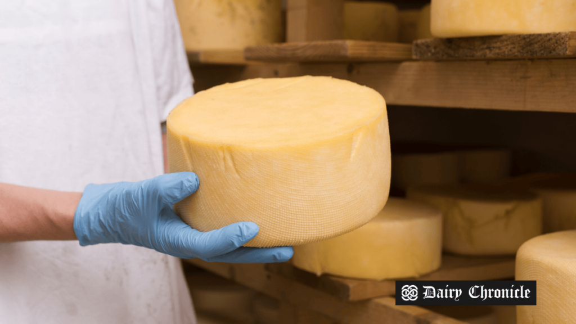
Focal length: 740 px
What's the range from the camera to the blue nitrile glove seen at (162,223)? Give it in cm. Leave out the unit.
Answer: 75.9
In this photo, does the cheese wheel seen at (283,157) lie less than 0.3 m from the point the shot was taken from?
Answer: No
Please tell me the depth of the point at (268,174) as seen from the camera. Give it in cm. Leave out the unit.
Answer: 67.0
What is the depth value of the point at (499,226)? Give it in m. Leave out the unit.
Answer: 1.065
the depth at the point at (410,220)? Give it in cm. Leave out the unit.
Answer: 98.7
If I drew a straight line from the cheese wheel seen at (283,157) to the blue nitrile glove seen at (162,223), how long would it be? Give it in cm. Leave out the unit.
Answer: 17.0
